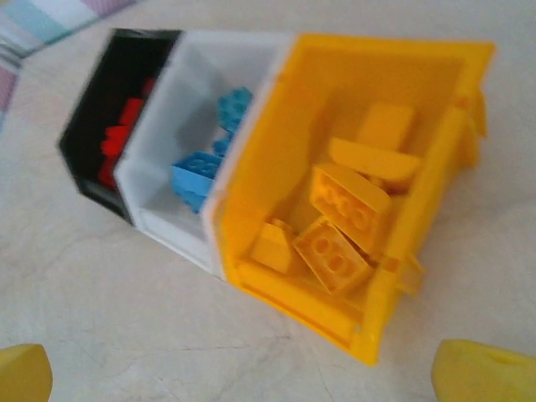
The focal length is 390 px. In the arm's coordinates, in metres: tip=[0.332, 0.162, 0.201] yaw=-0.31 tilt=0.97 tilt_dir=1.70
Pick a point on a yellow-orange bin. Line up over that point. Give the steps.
Yellow-orange bin: pixel (405, 99)
Where the gripper would land: (398, 366)
Error right in the image ≈ 0.039 m
Error up in the image ≈ 0.166 m
Image right, in the arm's axes = (cos(yaw), sin(yaw)) = (cos(-0.31), sin(-0.31)) = (0.952, -0.305)
Image up, in the arm's axes = (-sin(yaw), cos(yaw)) = (0.305, 0.952)
Move = error right * image right + error up * image up = 0.039 * (0.952, -0.305) + 0.166 * (0.305, 0.952) = (0.088, 0.146) m
Goal = tip + move = (0.332, 0.162) + (0.088, 0.146) = (0.420, 0.308) m
Distance to move = sqrt(0.088^2 + 0.146^2) = 0.170 m
Lined up before the move (within 0.02 m)? 0.170 >= 0.02, so no
